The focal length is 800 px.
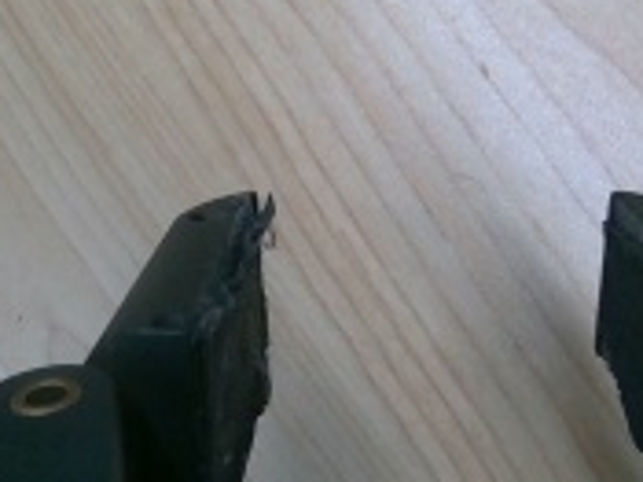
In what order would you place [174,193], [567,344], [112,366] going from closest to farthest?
[112,366], [567,344], [174,193]

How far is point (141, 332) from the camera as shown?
0.072m

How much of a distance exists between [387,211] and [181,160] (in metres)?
0.042

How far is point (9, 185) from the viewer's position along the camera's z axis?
0.167 m

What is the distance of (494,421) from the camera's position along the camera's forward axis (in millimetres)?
131

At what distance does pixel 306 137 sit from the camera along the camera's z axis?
0.151 metres

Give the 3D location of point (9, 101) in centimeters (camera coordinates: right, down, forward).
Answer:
(-6.5, -3.0, 17.1)

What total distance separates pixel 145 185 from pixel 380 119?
0.157ft

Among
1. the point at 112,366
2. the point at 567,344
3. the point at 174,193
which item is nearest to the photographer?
the point at 112,366

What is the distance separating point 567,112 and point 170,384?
0.094 m

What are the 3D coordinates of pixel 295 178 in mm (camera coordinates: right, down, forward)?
(-5, -12, 150)

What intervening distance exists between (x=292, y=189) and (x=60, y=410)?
3.37 inches

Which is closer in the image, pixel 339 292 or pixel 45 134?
pixel 339 292

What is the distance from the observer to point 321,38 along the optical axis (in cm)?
15.5

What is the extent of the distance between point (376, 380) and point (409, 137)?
0.144ft

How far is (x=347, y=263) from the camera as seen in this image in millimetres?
144

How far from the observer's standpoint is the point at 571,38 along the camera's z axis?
141 mm

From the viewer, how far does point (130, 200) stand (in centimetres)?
15.8

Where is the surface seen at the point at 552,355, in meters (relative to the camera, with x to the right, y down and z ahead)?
(0.038, 0.019, 0.131)

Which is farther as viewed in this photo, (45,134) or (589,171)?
(45,134)

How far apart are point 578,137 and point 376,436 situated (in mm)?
62

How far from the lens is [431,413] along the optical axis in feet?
0.441

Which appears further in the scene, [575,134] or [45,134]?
[45,134]
